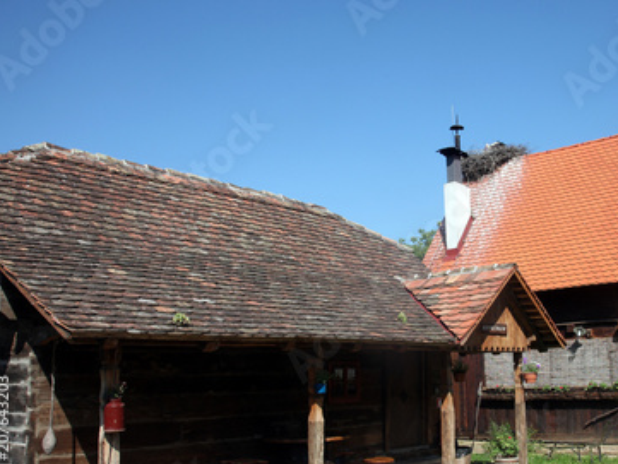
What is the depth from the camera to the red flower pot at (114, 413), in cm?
725.8
